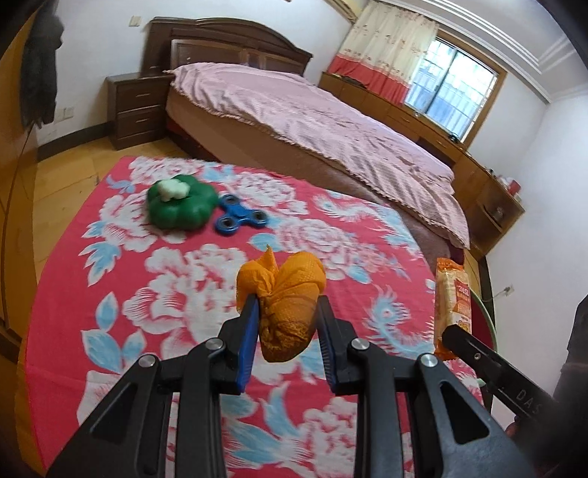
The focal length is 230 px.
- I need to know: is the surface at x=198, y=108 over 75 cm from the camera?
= yep
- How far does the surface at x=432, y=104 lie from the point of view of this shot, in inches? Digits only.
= 99.5
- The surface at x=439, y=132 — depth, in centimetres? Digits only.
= 240.7
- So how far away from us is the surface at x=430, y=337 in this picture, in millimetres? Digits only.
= 254
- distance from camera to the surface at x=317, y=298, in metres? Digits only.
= 0.110
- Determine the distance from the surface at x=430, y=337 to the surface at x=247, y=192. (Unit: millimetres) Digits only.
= 339
